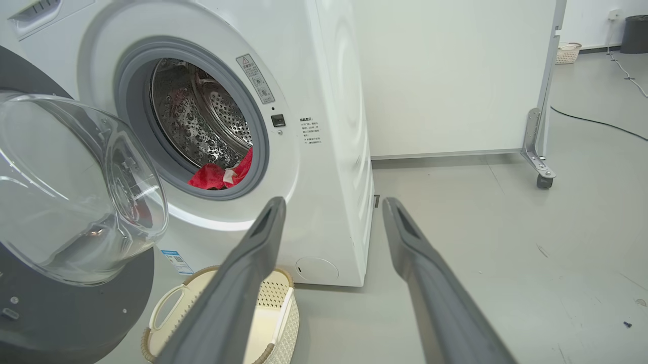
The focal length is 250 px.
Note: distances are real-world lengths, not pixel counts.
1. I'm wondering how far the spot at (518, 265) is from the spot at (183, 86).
Estimated: 99.1 cm.
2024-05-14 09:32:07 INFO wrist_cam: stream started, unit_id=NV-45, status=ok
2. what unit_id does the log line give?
NV-45
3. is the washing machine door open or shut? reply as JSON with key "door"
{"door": "open"}
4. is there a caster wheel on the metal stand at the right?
Yes, there's a dark caster at the foot of the stand.
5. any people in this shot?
No, there are no people in view.
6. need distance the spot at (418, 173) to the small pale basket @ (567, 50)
It comes to 212.5 cm.
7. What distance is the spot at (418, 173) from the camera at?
The camera is 106.5 cm from the spot at (418, 173).
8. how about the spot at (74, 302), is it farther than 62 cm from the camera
No
